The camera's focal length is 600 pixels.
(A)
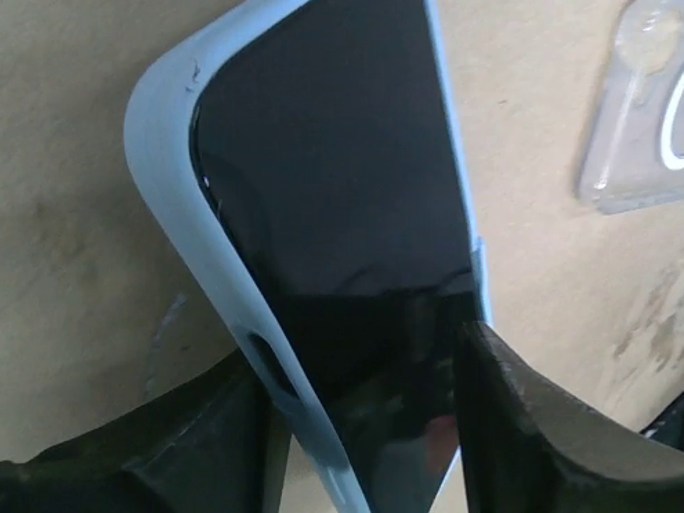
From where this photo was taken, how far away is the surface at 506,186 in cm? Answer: 17.9
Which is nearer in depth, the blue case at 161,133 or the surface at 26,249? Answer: blue case at 161,133
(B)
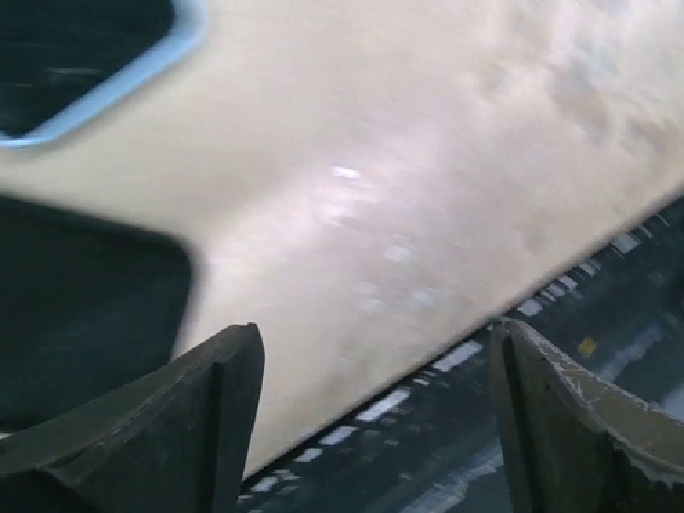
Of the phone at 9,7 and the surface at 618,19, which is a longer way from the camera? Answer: surface at 618,19
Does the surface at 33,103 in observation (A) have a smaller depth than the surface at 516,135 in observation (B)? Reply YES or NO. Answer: YES
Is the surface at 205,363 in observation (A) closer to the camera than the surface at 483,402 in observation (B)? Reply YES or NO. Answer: YES
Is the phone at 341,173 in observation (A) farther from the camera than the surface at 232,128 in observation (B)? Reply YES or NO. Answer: NO
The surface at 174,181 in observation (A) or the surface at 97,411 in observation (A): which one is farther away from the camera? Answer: surface at 97,411 in observation (A)
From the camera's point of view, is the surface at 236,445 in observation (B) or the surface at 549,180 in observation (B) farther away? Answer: surface at 549,180 in observation (B)
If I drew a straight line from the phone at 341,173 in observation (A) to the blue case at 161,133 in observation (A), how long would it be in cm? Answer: 3.3
